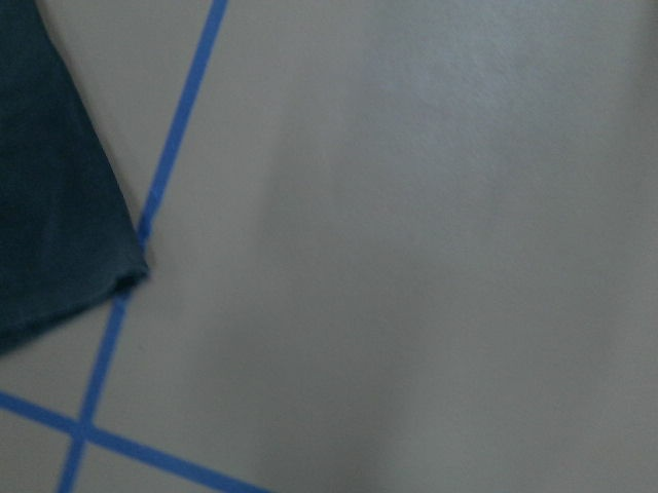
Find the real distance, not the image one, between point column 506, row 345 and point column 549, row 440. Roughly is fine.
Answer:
Roughly 5 centimeters in a straight line.
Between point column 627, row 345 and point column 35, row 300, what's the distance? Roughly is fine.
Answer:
About 34 centimeters, straight-line.
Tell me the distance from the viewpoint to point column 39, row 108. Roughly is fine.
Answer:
It's roughly 30 centimeters from the lens.
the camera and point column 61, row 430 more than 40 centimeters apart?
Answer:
Nope
